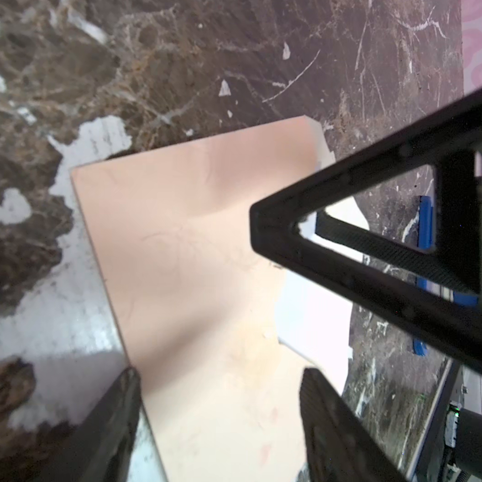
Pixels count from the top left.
**Compute the distance along the gripper's forward axis from the finger tips to the envelope at (195, 245).**
35 millimetres or so.

**Is the closest approach of the TCP's axis to the envelope at (195, 245) within 13 millimetres?**
No.

